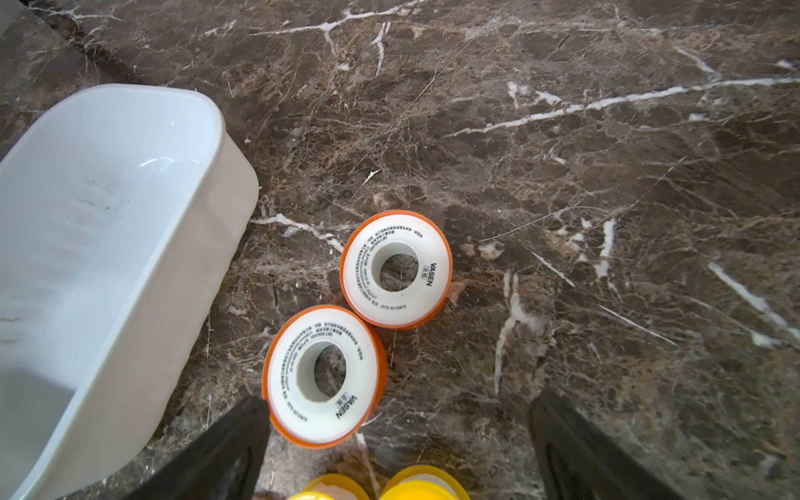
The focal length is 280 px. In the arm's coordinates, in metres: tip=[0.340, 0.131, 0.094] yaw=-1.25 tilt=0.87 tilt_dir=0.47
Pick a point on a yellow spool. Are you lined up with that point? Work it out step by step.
Yellow spool: pixel (420, 481)
Where the gripper would land if lowered vertically: (423, 393)
Offset right in the image ≈ 0.000 m
Offset up in the image ≈ -0.036 m
Image right, in the arm's axes = (cos(yaw), sin(yaw)) = (cos(-1.25), sin(-1.25)) = (0.315, -0.949)
Image up, in the arm's axes = (-sin(yaw), cos(yaw)) = (0.949, 0.315)
Move = offset right × image right + offset up × image up = 0.000 × (0.315, -0.949) + (-0.036) × (0.949, 0.315) = (-0.034, -0.011) m
Goal = tip + move = (0.340, 0.131) + (-0.034, -0.011) = (0.306, 0.120) m
Length of the move = √((-0.034)² + (-0.011)²) = 0.036 m
Lined up (within 0.02 m)? 0.036 ≥ 0.02, so no
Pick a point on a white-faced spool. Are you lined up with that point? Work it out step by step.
White-faced spool: pixel (396, 233)
Where the gripper would land if lowered vertically: (423, 393)
Offset right in the image ≈ -0.015 m
Offset up in the image ≈ 0.089 m
Image right, in the arm's axes = (cos(yaw), sin(yaw)) = (cos(-1.25), sin(-1.25)) = (0.315, -0.949)
Image up, in the arm's axes = (-sin(yaw), cos(yaw)) = (0.949, 0.315)
Move = offset right × image right + offset up × image up = -0.015 × (0.315, -0.949) + 0.089 × (0.949, 0.315) = (0.080, 0.042) m
Goal = tip + move = (0.340, 0.131) + (0.080, 0.042) = (0.420, 0.173) m
Length of the move = √(0.080² + 0.042²) = 0.090 m
Lined up (within 0.02 m)? 0.090 ≥ 0.02, so no
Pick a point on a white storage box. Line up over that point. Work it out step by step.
White storage box: pixel (129, 183)
Where the gripper would land if lowered vertically: (423, 393)
Offset right in the image ≈ -0.256 m
Offset up in the image ≈ 0.152 m
Image right, in the arm's axes = (cos(yaw), sin(yaw)) = (cos(-1.25), sin(-1.25)) = (0.315, -0.949)
Image up, in the arm's axes = (-sin(yaw), cos(yaw)) = (0.949, 0.315)
Move = offset right × image right + offset up × image up = -0.256 × (0.315, -0.949) + 0.152 × (0.949, 0.315) = (0.064, 0.291) m
Goal = tip + move = (0.340, 0.131) + (0.064, 0.291) = (0.404, 0.422) m
Length of the move = √(0.064² + 0.291²) = 0.298 m
Lined up before the move (within 0.02 m)? 0.298 ≥ 0.02, so no
